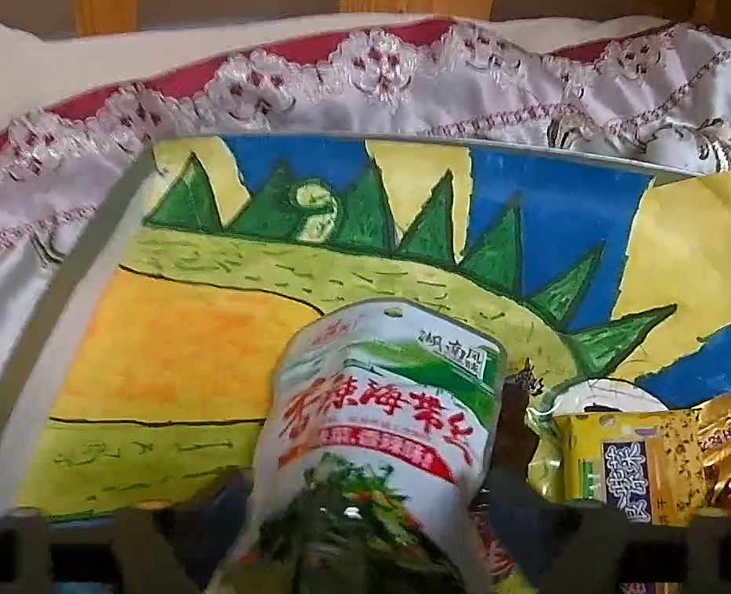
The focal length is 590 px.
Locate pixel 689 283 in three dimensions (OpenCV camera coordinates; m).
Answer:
(0.165, -0.009, 0.264)

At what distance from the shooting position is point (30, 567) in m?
0.07

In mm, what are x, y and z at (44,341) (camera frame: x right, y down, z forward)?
(-137, 17, 221)

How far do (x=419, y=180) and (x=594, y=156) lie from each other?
9.4 centimetres

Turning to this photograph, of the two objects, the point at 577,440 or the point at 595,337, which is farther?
the point at 595,337

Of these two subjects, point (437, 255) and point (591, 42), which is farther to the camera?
point (591, 42)

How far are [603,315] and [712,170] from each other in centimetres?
12.9

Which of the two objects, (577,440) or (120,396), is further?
(120,396)

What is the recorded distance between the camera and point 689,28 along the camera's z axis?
345mm

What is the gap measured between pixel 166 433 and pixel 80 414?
41 millimetres

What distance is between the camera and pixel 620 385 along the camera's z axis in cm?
22.6

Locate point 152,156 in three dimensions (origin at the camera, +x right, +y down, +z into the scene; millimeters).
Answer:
(-117, -79, 301)

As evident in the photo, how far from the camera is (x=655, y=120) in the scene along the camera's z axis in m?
0.34

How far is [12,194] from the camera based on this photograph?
11.59 inches

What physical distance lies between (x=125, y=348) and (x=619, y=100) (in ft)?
1.12

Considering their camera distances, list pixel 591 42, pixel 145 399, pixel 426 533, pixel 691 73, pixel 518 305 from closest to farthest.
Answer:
1. pixel 426 533
2. pixel 145 399
3. pixel 518 305
4. pixel 691 73
5. pixel 591 42

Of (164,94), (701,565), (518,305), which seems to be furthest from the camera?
(164,94)

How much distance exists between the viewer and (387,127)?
1.044 feet

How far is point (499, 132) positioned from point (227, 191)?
0.517 ft

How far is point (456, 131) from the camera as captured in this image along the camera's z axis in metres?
0.32

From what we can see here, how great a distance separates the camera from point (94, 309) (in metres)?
0.25

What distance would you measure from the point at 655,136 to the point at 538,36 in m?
0.12

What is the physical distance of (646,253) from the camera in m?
0.28
